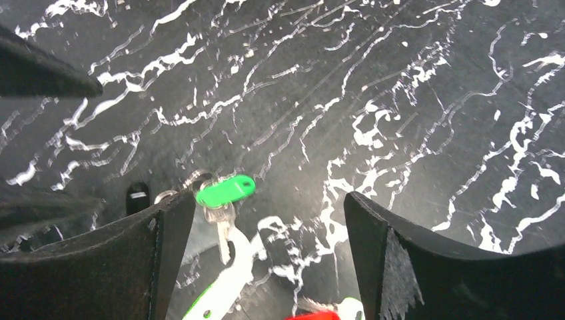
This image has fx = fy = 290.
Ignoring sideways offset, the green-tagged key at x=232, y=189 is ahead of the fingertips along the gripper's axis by 4.7cm.
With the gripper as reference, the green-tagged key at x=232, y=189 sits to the left.
